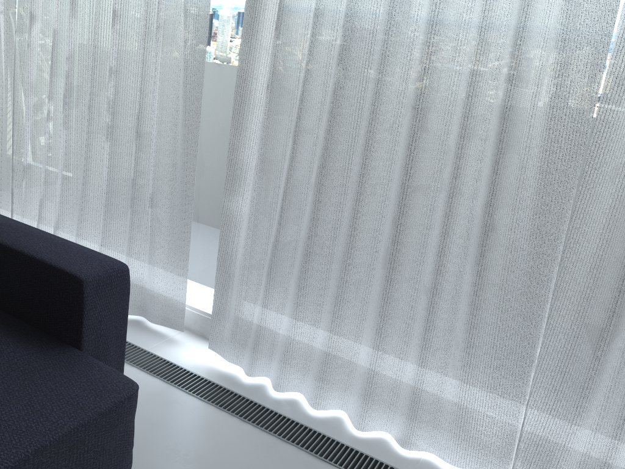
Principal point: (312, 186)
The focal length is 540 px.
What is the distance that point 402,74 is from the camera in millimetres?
1627

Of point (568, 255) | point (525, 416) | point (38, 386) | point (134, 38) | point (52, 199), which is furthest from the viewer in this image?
point (52, 199)

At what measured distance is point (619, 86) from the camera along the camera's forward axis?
1328 mm

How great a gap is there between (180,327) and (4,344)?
85cm

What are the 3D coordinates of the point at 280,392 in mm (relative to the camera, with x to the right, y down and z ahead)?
(-114, 738, 1926)

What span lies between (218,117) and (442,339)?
1164 millimetres

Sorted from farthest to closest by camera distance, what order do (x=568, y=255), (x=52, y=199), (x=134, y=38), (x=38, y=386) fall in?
(x=52, y=199)
(x=134, y=38)
(x=568, y=255)
(x=38, y=386)

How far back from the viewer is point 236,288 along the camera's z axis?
6.37ft

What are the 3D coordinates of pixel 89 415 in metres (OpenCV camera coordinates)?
(-0.51, 0.52, 1.22)

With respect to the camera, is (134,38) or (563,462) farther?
(134,38)

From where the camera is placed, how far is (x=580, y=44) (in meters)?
1.37

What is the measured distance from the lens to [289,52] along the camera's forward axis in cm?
175

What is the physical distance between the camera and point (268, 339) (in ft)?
6.37

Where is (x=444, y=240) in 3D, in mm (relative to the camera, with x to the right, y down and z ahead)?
(383, 157, 1568)

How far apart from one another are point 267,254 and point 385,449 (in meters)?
0.74

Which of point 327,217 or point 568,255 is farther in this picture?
point 327,217

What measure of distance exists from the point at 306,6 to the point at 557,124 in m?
0.85

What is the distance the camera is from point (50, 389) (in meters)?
1.28

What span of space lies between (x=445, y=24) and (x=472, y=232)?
0.59 meters

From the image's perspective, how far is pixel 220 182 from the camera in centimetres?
215

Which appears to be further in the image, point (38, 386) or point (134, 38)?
point (134, 38)

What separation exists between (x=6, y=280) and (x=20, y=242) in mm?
120

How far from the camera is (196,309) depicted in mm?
2246
